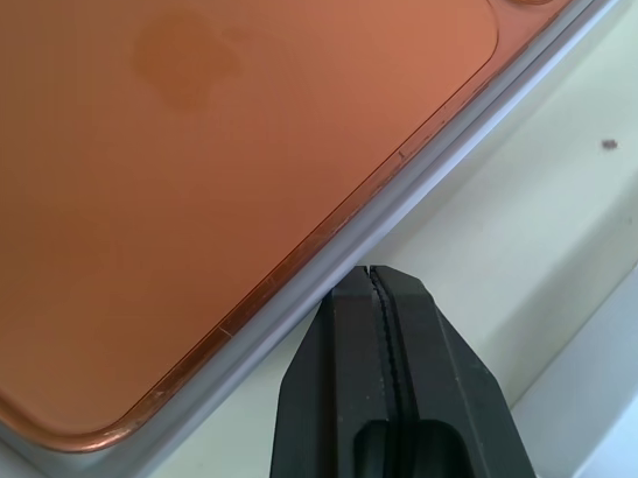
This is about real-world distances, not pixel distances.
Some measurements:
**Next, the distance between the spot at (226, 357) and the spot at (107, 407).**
0.023 m

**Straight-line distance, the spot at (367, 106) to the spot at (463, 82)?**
0.024 m

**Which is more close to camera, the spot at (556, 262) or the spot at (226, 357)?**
the spot at (226, 357)

